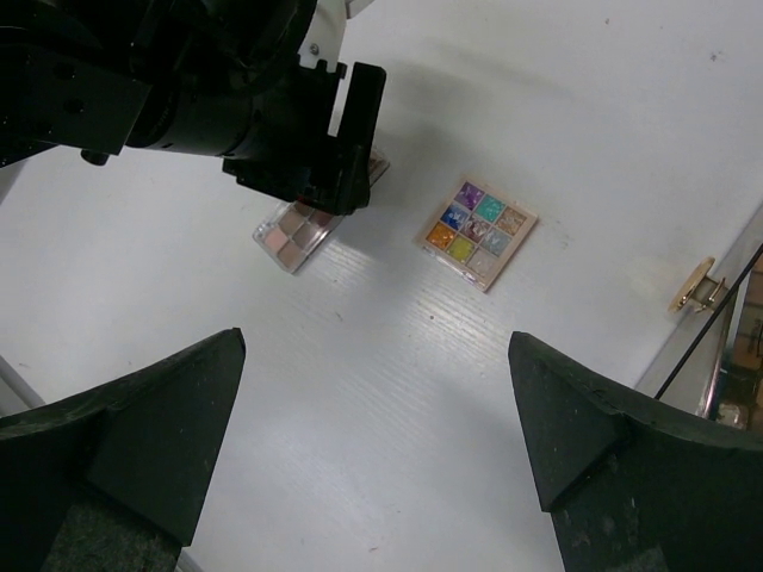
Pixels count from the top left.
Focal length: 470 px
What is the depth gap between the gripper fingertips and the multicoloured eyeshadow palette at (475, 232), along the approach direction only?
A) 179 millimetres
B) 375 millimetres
A
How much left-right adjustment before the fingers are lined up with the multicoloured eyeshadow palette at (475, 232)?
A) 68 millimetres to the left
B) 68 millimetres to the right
B
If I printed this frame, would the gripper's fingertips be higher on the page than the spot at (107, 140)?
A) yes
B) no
B
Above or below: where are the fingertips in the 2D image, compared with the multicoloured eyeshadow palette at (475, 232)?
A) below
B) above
A
